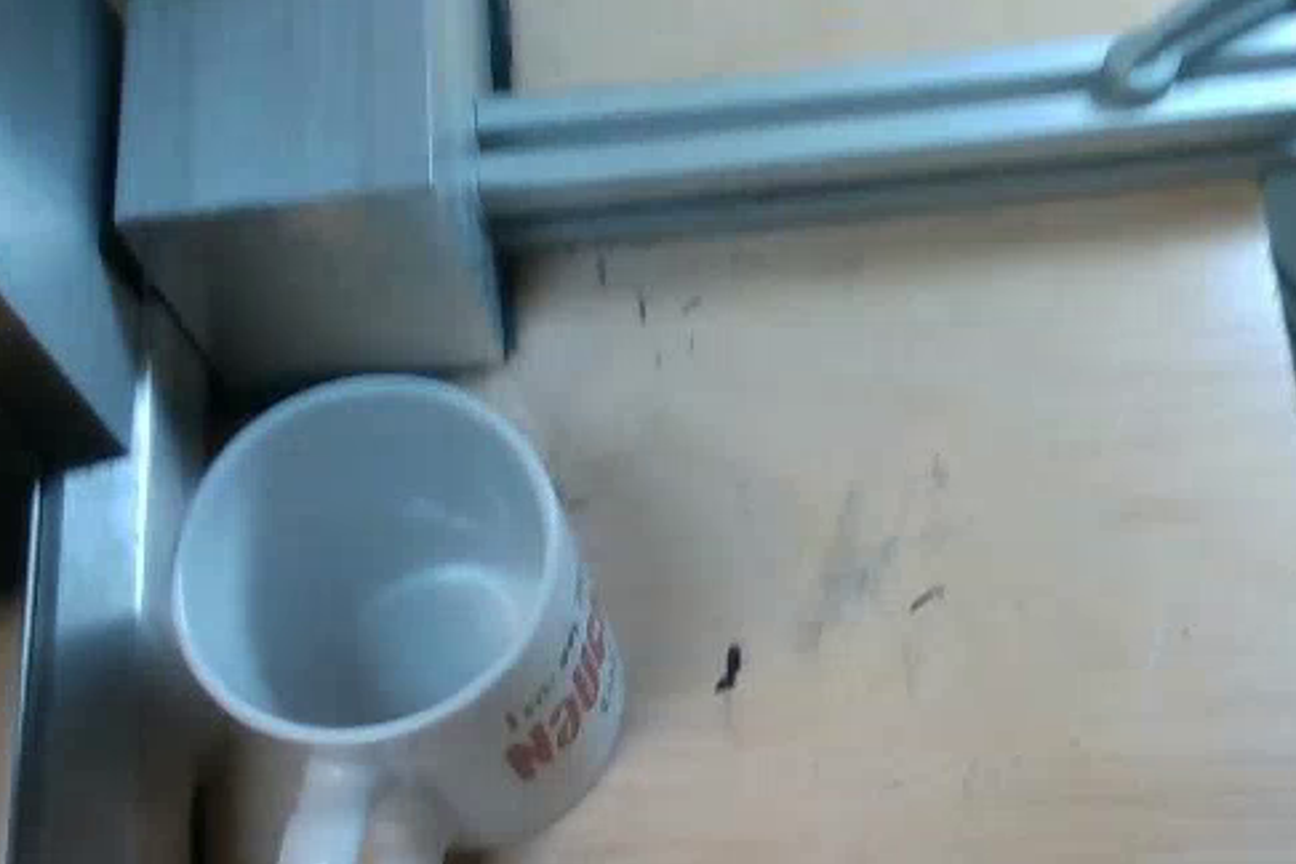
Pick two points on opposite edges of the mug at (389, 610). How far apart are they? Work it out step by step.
True size ≈ 11.5 cm
Edge pixels: (340, 381), (443, 856)
Apparent size = sqrt((443 - 340)^2 + (856 - 381)^2) = 486 px
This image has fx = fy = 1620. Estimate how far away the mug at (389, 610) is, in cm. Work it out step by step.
Depth = focal length * true size / apparent size = 1620 * 11.5 / 486 = 38.3 cm
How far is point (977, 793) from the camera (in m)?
0.416
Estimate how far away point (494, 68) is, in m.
0.492
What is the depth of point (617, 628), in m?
0.435
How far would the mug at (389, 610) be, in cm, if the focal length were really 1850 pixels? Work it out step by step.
Depth = focal length * true size / apparent size = 1850 * 11.5 / 486 = 43.8 cm
